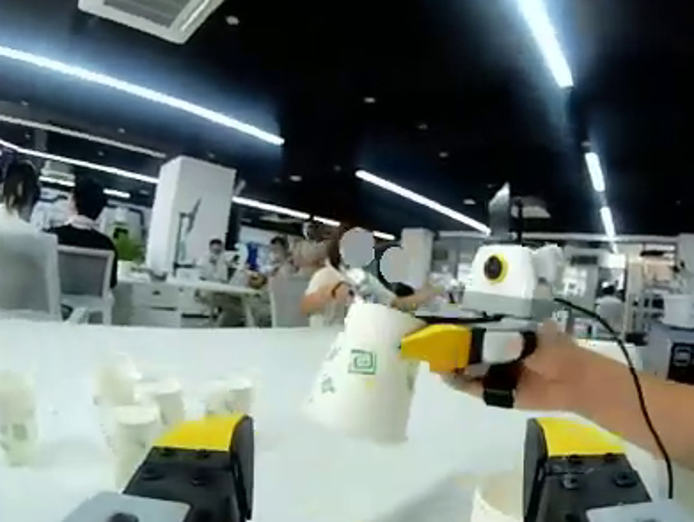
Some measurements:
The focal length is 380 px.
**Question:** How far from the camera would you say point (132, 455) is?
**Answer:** 23.4 cm.

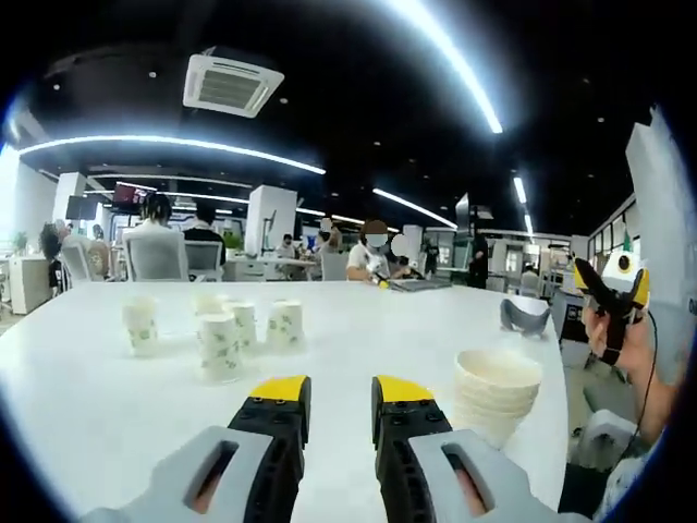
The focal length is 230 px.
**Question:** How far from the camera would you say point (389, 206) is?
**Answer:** 527.9 cm.

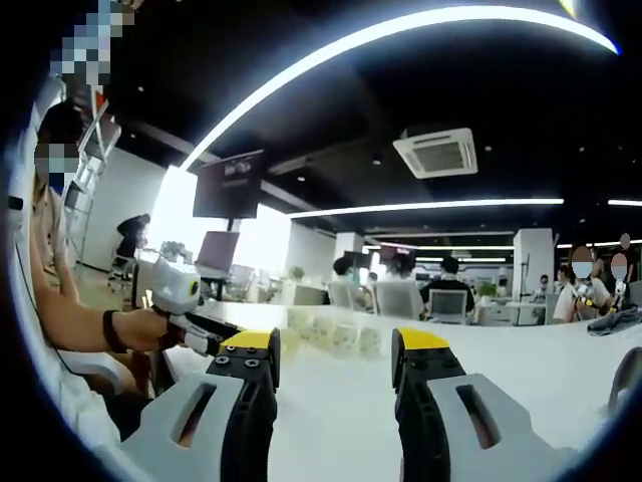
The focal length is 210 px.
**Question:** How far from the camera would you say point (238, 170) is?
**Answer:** 101.8 cm.

